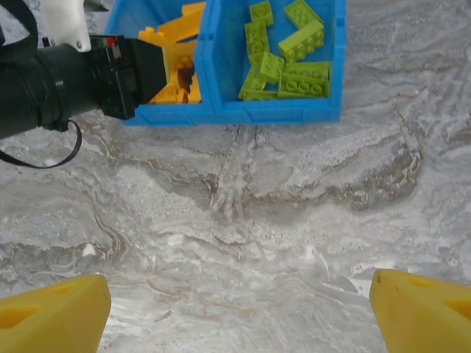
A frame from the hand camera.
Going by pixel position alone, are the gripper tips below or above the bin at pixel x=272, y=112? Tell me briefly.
In the 2D image, the gripper tips are below the bin at pixel x=272, y=112.
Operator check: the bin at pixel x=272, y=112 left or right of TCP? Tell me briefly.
Confirmed: right.
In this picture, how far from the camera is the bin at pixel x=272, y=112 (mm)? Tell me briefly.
It's roughly 350 millimetres from the lens.
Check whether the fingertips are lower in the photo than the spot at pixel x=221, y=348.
No.
